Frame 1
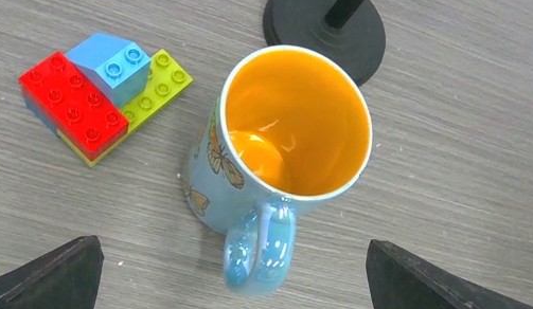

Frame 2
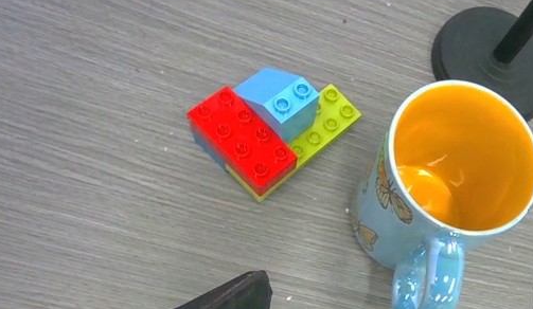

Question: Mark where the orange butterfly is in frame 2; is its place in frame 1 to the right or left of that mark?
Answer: Left

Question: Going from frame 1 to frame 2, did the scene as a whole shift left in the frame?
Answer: No

